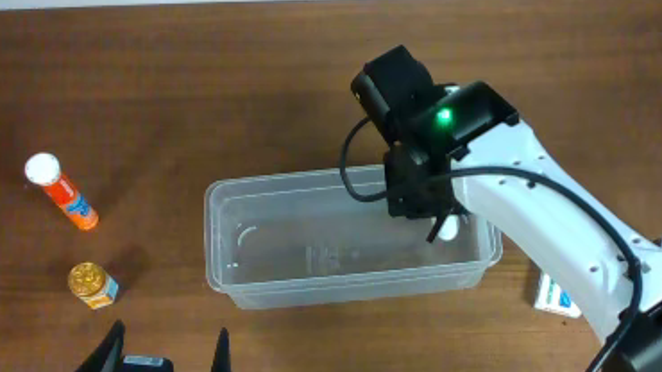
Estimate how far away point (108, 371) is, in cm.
75.6
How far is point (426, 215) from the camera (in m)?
0.784
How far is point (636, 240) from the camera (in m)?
0.518
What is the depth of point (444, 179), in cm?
61.3
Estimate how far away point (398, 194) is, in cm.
78.1
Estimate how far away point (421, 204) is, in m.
0.779
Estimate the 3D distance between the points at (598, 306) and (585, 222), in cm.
5.6
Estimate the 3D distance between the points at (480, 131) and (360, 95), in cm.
14.9
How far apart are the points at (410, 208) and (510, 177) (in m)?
0.227
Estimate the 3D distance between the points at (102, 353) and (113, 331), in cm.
2.6
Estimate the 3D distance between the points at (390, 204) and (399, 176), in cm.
2.9
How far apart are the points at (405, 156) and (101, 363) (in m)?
0.336
